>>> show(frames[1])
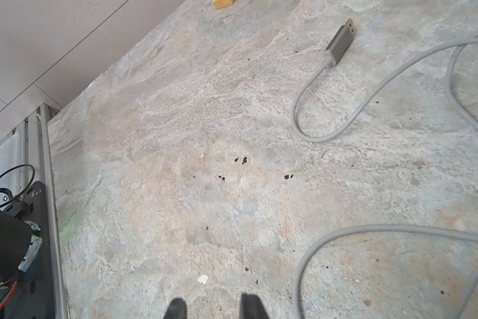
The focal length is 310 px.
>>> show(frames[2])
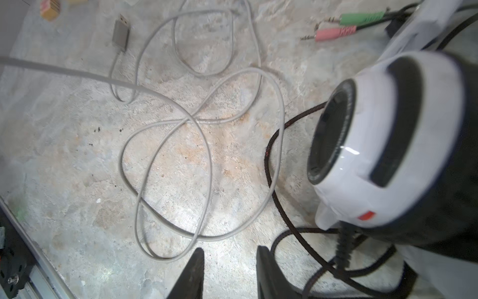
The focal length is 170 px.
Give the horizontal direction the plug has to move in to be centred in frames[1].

left

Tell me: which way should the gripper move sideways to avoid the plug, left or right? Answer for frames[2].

right

